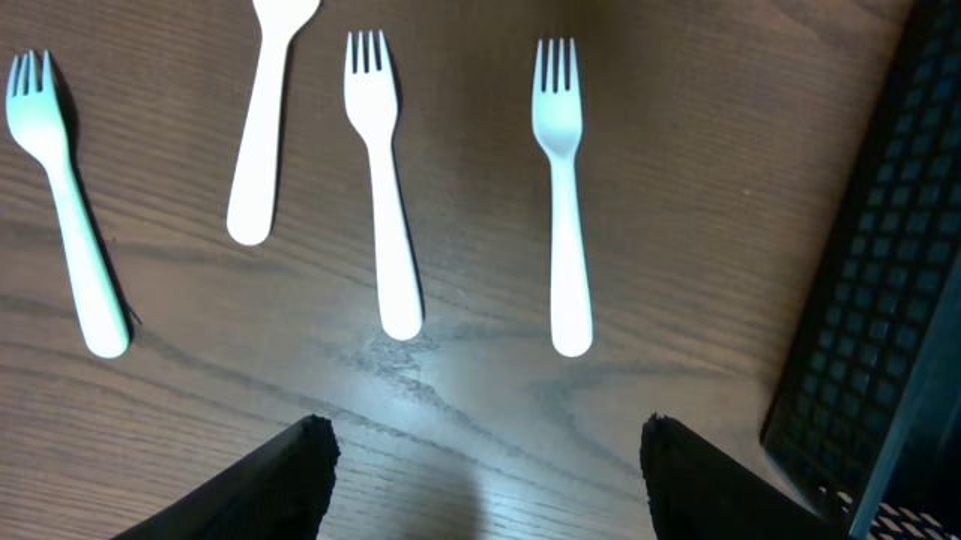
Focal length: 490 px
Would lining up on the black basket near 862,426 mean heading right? Yes
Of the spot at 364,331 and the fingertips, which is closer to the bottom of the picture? The fingertips are nearer the bottom of the picture than the spot at 364,331.
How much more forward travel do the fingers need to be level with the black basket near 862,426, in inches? Still 3.4 inches.
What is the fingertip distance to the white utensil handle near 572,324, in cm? About 17.5 centimeters from the white utensil handle near 572,324.
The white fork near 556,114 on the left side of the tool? No
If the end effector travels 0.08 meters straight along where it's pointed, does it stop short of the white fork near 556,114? Yes
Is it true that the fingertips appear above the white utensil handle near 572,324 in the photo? No.
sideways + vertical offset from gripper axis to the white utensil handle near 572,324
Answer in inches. The in-plane displacement from the gripper axis to the white utensil handle near 572,324 amounts to 1.9 inches right and 2.8 inches down.
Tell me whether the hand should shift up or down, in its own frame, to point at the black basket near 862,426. For pointing at the black basket near 862,426, the required vertical shift in the end effector's frame is down.
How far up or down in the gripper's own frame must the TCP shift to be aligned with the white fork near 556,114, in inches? The gripper's vertical error to the white fork near 556,114, expressed in its own frame, is 1.4 inches up.
